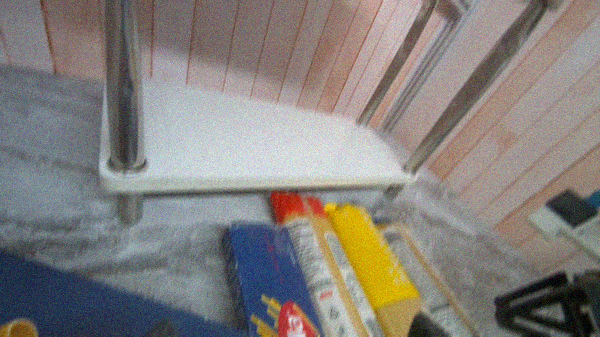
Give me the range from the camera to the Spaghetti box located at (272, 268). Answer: Approx. 0.229 meters
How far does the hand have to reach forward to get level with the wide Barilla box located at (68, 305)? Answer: Approx. 0.030 meters
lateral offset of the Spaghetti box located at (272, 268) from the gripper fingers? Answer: Left 0.017 meters
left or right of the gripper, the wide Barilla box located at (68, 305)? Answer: Left
